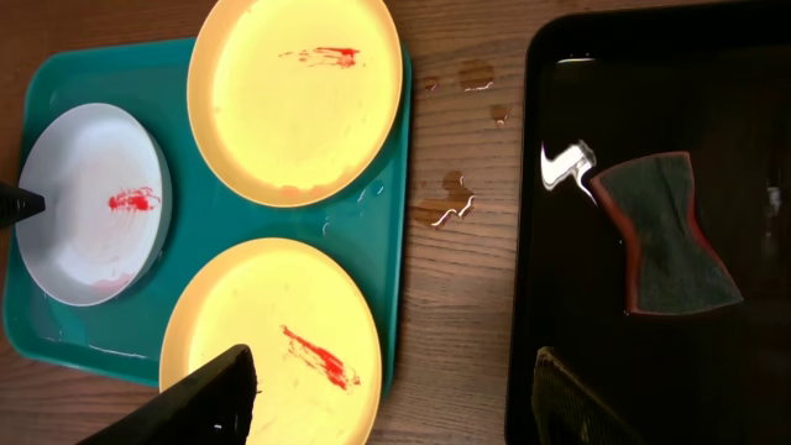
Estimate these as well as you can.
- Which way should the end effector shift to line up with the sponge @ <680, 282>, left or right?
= right
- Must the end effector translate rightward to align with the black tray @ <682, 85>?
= yes
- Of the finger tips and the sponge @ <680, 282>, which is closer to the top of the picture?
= the sponge @ <680, 282>
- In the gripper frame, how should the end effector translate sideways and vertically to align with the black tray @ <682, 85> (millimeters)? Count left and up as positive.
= [-179, 45]
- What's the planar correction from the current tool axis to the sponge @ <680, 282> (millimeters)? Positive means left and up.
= [-156, -49]
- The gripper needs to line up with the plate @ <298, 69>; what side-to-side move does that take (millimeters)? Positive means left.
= 76
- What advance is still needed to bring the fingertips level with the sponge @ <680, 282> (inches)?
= 4.4
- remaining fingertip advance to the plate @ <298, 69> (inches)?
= 10.4
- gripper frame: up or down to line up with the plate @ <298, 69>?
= up
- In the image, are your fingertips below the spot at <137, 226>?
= yes
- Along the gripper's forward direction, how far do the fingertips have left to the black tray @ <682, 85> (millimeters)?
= 188
